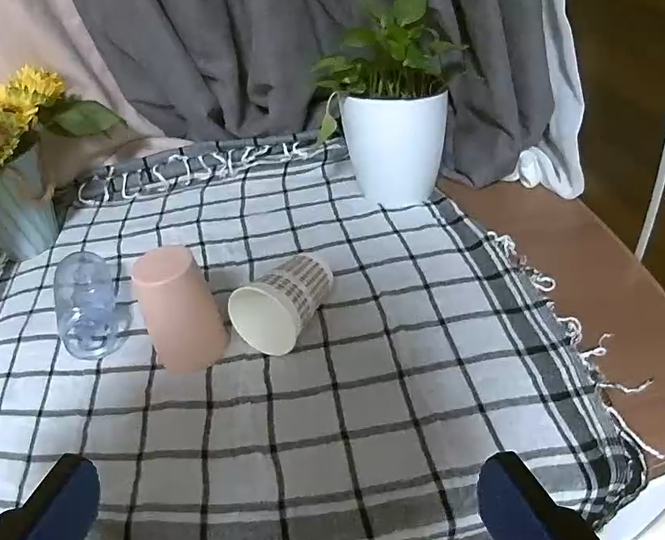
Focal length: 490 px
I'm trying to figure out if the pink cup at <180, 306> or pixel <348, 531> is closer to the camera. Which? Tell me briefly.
Going with pixel <348, 531>.

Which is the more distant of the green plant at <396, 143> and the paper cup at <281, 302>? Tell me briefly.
The green plant, it's more distant.

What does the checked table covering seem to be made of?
Woven fabric

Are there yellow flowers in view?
Yes, on the left

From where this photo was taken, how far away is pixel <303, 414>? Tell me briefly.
0.39 m.

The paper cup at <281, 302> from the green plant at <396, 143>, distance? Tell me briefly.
approx 0.28 m

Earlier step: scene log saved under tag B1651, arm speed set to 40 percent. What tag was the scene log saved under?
B1651

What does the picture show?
A pink cup, a clear cup and a patterned cup lying on its side rest on a checked cloth, with yellow flowers, a potted green plant and curtains behind them and dark gripper tips at the bottom edge.

